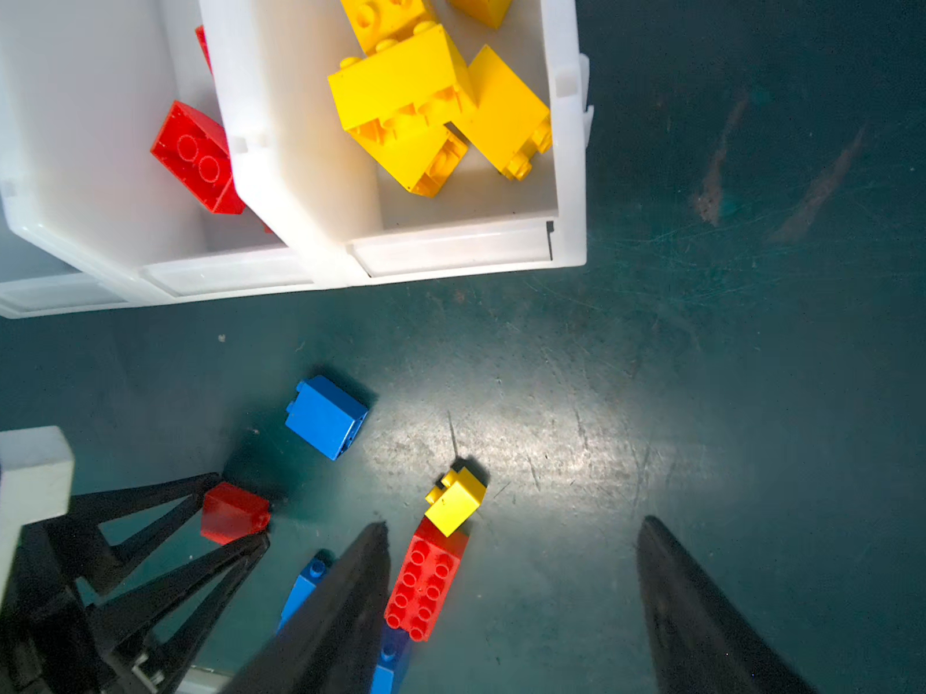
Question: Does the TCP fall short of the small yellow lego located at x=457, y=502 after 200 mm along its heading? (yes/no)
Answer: no

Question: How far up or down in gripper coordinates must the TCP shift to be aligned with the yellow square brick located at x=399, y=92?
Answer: up: 4 in

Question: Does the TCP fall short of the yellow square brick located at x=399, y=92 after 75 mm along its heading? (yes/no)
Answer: yes

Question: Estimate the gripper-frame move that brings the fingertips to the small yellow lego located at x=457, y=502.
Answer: left: 1 in, down: 4 in and forward: 4 in

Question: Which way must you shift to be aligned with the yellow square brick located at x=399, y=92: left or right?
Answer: left

